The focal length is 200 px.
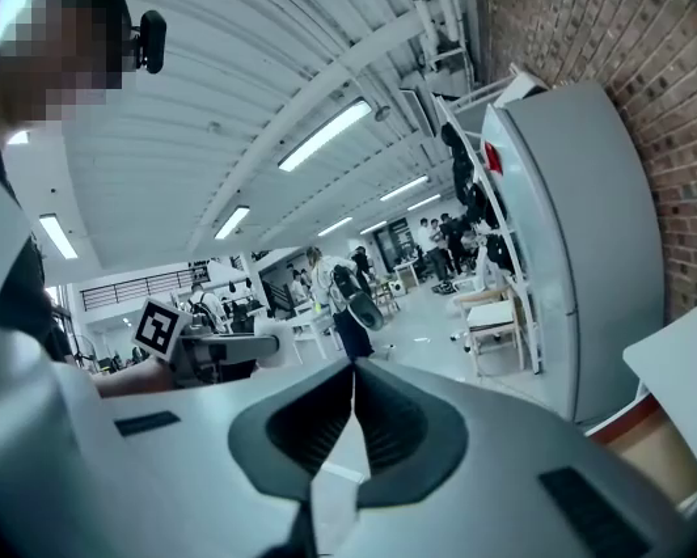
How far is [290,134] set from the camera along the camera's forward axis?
1977mm

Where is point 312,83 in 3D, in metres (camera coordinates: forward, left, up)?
(1.316, 0.363, 1.806)

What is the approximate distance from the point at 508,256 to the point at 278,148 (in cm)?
271.9

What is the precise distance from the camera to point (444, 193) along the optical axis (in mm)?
4110

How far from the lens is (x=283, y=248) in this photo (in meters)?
4.04

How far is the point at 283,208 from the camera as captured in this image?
3.93m

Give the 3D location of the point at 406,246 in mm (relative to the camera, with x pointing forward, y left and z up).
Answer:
(4260, -1316, 717)

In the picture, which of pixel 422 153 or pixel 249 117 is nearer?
pixel 249 117

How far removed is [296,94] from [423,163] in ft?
10.29

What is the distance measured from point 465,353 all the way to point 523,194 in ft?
5.27

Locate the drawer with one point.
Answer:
(655, 442)

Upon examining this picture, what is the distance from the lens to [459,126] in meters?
0.92

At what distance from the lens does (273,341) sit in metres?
0.25

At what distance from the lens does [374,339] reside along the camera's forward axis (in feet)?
9.42

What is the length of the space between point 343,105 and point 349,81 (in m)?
0.33

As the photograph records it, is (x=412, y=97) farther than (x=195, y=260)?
No

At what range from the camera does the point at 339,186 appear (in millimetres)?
3548

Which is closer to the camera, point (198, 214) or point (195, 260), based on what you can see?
point (198, 214)
